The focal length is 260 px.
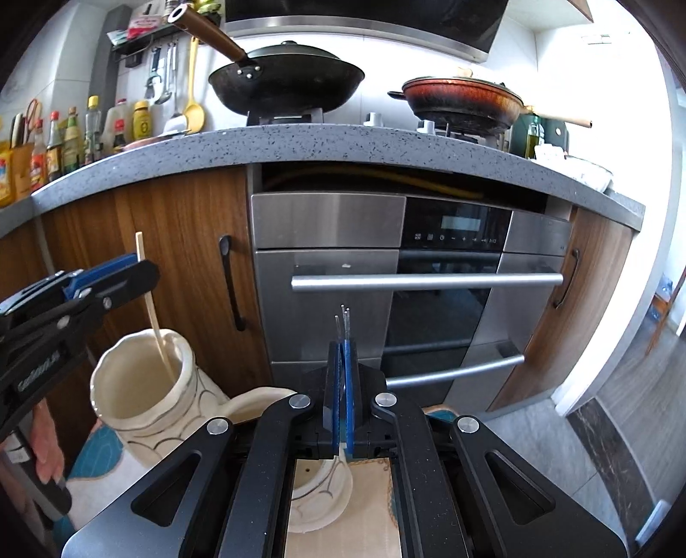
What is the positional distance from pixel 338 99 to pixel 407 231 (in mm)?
366

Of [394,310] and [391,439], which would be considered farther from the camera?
[394,310]

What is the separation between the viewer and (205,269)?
33.8cm

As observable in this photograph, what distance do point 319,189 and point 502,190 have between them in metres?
0.345

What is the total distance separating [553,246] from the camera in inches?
15.58

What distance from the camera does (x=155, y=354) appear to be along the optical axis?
0.149 meters

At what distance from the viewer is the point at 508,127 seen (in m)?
0.478

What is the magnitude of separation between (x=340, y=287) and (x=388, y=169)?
22.1 centimetres

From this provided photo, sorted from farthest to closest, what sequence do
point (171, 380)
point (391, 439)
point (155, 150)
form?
point (155, 150), point (171, 380), point (391, 439)

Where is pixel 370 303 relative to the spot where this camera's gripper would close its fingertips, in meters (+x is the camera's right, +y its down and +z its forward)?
(0.040, -0.006, 0.272)

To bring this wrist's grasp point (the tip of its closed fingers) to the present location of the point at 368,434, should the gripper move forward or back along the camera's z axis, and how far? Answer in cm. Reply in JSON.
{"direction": "back", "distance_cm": 6.0}

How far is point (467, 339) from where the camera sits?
47.9 cm

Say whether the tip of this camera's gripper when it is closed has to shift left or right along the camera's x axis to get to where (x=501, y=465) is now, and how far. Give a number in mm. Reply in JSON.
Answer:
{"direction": "right", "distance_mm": 41}

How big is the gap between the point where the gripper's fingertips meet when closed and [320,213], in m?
0.234

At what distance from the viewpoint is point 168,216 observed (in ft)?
0.960

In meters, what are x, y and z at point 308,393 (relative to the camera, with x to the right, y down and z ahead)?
(-0.012, 0.038, 0.086)

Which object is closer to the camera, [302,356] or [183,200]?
[183,200]

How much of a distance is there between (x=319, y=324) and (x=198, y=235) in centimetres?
22.4

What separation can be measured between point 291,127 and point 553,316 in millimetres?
669

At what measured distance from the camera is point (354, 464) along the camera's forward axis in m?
0.215

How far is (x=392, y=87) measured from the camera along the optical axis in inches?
27.17

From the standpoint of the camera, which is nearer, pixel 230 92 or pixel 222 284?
pixel 222 284

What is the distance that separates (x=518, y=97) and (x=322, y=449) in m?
0.711

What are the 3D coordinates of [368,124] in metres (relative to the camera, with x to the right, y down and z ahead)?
(0.042, -0.268, 0.388)

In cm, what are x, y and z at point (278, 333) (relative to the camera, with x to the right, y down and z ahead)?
(-10.4, 8.0, 40.7)

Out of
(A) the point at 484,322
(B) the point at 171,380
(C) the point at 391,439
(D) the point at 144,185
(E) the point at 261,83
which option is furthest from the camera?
(A) the point at 484,322

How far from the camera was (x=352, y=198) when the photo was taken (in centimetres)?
31.9
